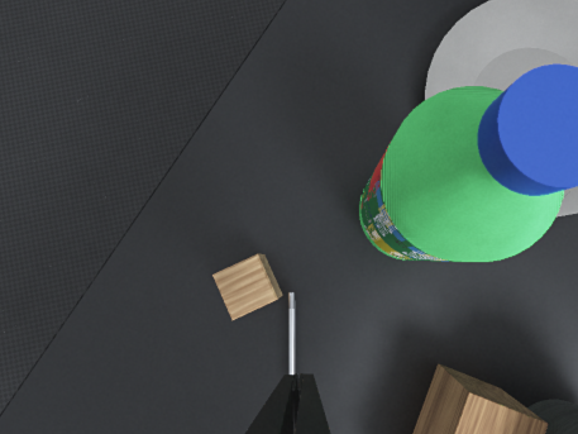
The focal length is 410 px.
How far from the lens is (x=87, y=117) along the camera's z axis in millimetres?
1024

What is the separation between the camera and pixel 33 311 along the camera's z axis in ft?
3.236

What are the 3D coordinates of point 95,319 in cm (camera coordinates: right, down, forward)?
(-12.3, 6.7, 27.5)

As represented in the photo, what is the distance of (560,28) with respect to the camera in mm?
256

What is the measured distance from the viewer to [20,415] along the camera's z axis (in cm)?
27.3

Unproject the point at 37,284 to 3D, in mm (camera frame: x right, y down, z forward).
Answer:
(-570, 156, 992)

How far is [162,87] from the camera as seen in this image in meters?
1.015

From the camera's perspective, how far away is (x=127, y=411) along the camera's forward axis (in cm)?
26.7

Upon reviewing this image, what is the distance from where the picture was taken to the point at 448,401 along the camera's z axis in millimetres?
216

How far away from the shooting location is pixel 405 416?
0.251m

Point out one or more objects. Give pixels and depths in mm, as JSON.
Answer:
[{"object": "bottle", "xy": [516, 147], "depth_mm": 91}, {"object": "cube", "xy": [247, 286], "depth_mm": 239}, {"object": "plate", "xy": [553, 38], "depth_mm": 259}]

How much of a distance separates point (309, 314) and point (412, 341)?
0.069 m
